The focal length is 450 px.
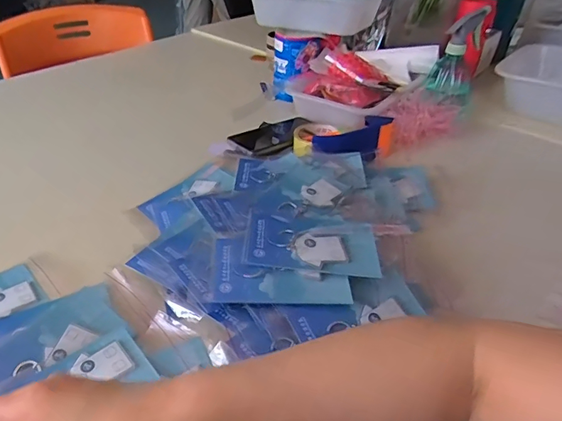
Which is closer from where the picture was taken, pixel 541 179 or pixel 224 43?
pixel 541 179

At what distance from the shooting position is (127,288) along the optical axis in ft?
1.50

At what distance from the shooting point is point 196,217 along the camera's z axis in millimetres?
552

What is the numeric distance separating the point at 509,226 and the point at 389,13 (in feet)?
1.82

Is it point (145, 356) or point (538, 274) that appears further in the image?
point (538, 274)

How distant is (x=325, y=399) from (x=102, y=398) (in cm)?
13.4

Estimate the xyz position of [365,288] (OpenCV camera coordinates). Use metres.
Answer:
(0.082, 0.078, 0.456)

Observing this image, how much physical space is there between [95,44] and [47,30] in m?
0.13

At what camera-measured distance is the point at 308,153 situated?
2.225 ft

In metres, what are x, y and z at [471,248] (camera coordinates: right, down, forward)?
(0.237, 0.049, 0.597)

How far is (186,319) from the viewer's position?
0.43 m

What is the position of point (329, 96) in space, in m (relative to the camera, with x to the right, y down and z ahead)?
(0.082, -0.198, 0.807)

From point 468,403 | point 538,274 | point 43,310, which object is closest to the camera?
point 468,403

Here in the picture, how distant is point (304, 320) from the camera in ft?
1.41

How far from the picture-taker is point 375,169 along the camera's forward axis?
26.76 inches

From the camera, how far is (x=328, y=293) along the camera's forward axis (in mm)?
446

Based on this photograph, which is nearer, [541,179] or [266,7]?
[541,179]

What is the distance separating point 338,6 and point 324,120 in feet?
0.75

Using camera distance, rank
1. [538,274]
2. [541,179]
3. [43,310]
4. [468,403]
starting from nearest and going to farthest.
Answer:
[468,403]
[43,310]
[538,274]
[541,179]

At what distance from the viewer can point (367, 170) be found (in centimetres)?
67.2

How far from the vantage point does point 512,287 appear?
1.743ft

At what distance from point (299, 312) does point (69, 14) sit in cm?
118.8

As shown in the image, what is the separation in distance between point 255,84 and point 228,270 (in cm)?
74.7
